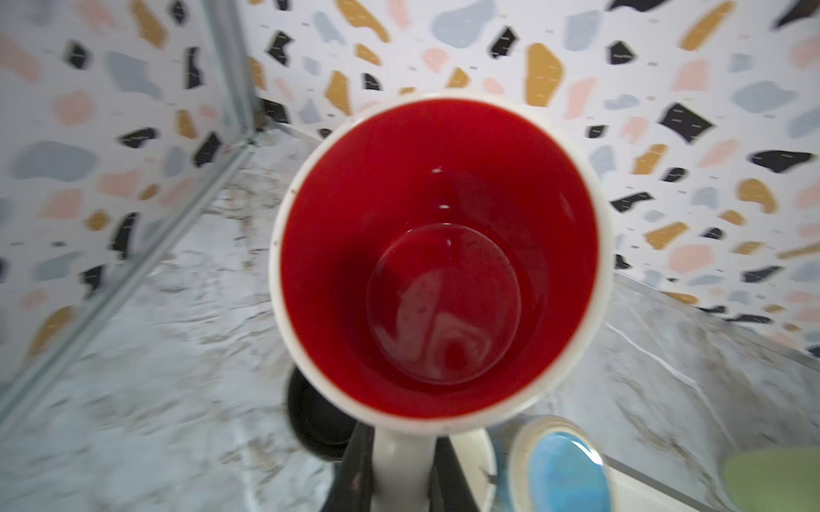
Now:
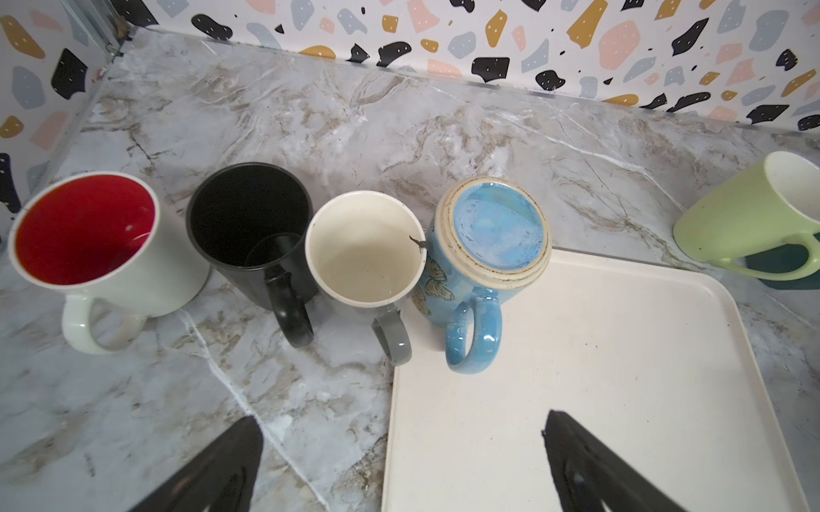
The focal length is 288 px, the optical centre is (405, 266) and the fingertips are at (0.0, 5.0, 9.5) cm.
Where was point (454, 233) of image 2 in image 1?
[527, 492]
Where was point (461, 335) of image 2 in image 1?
out of view
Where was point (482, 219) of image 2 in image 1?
[560, 494]
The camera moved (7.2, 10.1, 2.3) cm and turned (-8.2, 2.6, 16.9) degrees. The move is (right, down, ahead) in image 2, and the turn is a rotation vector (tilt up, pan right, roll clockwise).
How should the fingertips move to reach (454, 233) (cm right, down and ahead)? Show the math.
Same point in image 1: (527, 492)
Lens distortion: small, but non-square pixels can throw off triangulation
Depth by eye ≈ 18.4 cm
Right of the camera = (x - centre x) · depth / focal length = (454 - 405) · 18.4 / 288 = 3.1 cm
Down from the camera = (y - centre y) · depth / focal length = (233 - 266) · 18.4 / 288 = -2.1 cm
Offset = (right, down, depth) - fingertips = (3.1, -2.1, 18.4) - (0.0, 5.0, 9.5) = (3.1, -7.1, 8.9) cm
Between the fingers? no
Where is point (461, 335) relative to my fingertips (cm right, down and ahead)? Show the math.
Same point in image 1: out of view, so can't triangulate
Depth by eye ≈ 24.8 cm
Right of the camera ≈ 4.8 cm
Down from the camera ≈ 5.5 cm
Offset = (right, down, depth) - fingertips = (4.8, 5.5, 24.8) - (0.0, 5.0, 9.5) = (4.8, 0.5, 15.3) cm
Between the fingers? no
